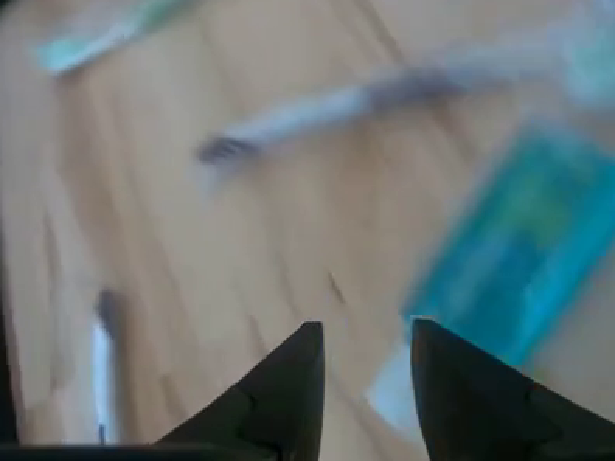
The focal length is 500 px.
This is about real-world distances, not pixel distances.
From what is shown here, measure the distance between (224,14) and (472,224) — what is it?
0.172 m

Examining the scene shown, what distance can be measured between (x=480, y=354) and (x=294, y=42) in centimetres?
17.1

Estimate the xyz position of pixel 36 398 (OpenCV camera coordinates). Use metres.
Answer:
(-0.131, 0.081, 0.243)

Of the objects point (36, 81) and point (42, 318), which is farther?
point (36, 81)

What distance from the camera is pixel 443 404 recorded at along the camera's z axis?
0.082m

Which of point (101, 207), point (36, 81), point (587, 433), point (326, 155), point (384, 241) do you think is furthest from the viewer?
point (36, 81)

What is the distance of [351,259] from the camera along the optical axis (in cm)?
17.5

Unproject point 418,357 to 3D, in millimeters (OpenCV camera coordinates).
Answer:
(21, 25, 95)

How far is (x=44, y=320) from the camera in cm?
25.6

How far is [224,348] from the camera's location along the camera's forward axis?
0.633 feet

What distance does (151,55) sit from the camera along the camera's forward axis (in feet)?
0.884

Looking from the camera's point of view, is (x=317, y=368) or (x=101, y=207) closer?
(x=317, y=368)

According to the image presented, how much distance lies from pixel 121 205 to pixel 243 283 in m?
0.089

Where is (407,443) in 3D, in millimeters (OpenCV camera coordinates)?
(30, 64, 148)

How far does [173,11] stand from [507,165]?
0.206 meters

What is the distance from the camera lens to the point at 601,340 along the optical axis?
12.9 cm

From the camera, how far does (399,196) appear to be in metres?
0.172

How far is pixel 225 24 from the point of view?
0.244 metres

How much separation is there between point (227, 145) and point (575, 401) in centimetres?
15.9

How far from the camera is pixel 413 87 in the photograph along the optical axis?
0.592 ft

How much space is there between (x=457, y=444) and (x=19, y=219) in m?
0.290

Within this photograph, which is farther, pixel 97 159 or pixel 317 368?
pixel 97 159

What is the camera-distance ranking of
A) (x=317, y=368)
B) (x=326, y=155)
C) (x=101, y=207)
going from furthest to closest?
(x=101, y=207) > (x=326, y=155) > (x=317, y=368)
